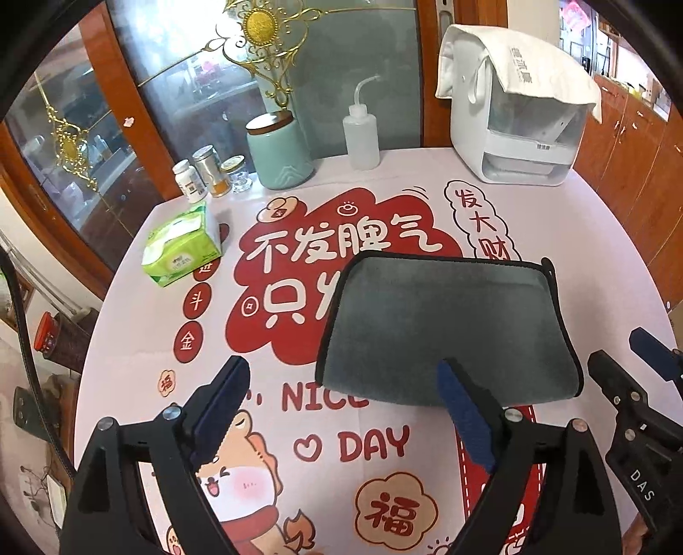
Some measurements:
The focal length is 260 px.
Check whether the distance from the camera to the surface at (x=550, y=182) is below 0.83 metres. yep
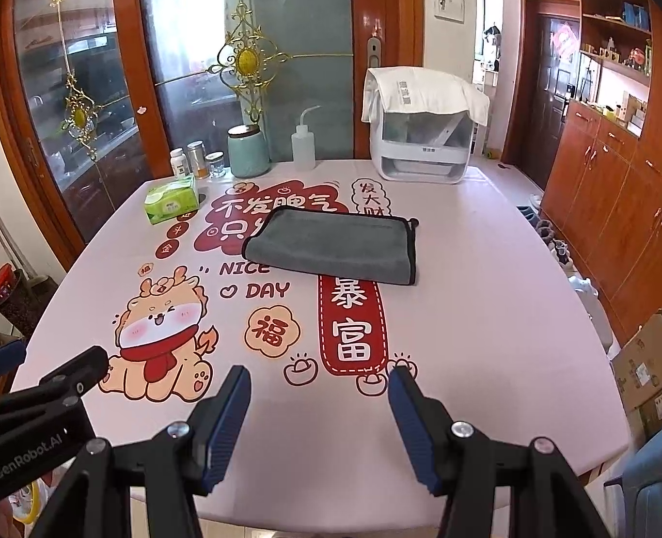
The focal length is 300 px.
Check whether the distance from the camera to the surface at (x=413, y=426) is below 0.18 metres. yep
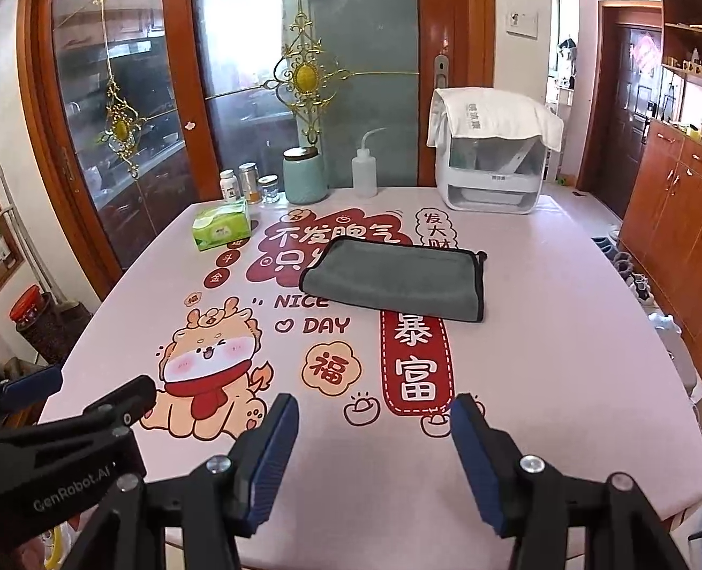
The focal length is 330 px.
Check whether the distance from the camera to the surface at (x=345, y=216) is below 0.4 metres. nope
